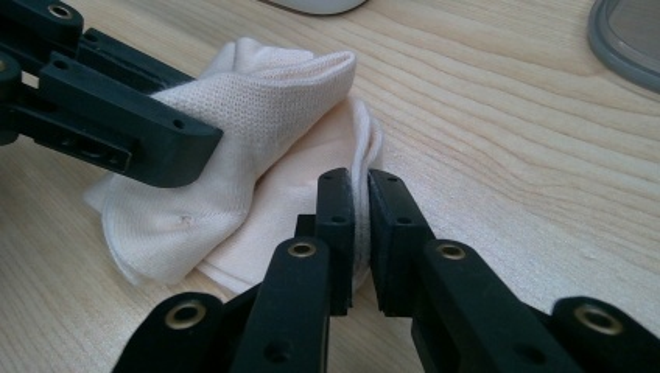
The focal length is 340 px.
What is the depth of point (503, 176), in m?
0.121
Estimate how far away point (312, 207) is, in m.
0.103
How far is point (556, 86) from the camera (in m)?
0.139
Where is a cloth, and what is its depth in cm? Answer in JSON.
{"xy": [266, 89], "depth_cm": 8.4}
